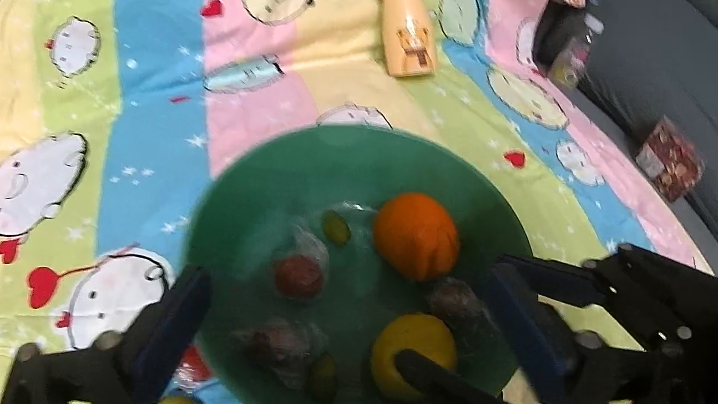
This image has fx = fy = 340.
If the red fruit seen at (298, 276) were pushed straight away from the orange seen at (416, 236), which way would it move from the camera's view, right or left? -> left
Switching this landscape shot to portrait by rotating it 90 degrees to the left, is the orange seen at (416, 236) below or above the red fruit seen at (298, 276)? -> above
